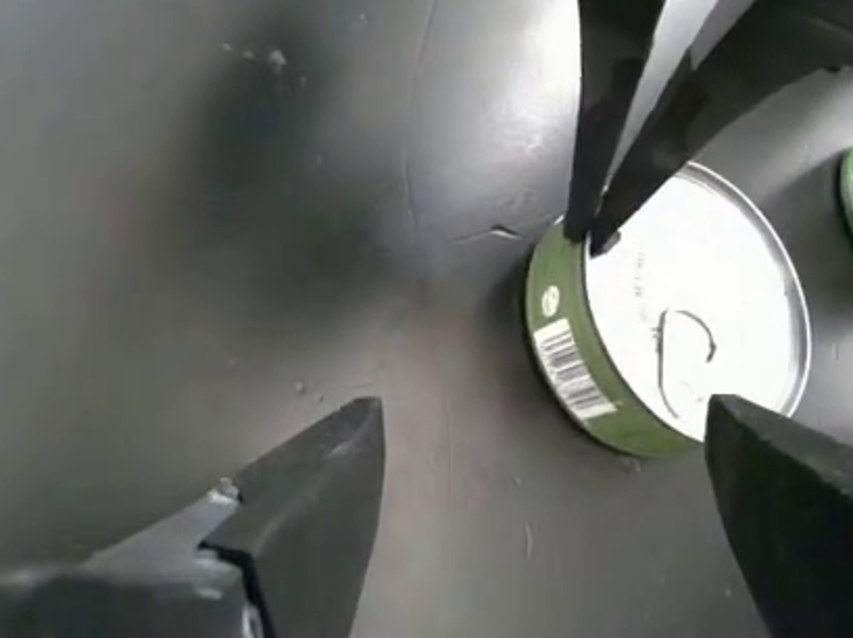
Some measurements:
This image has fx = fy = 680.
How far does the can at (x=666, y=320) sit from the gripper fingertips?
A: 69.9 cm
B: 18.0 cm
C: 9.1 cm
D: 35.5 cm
C

